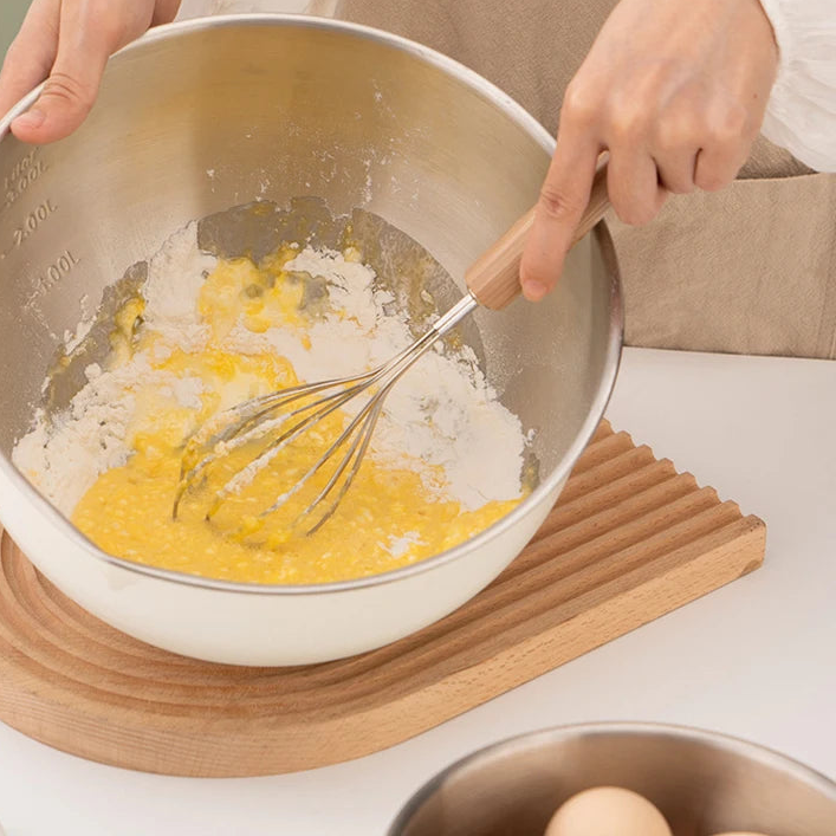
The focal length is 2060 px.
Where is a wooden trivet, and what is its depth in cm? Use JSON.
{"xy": [347, 701], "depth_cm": 65.6}
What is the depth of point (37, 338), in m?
0.714
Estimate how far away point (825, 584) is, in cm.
72.5
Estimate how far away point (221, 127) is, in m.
0.749
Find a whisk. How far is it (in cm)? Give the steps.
Location: (329, 399)
Edge pixels: (173, 516), (606, 189)
Size in pixels = sqrt((606 - 173)^2 + (516 - 189)^2) = 543 px
Real size: about 18.9 cm
Distance from the camera = focal length * real size / size in pixels = 2060 * 18.9 / 543 = 71.7 cm
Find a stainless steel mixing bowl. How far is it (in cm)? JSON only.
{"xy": [216, 162], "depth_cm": 75.5}
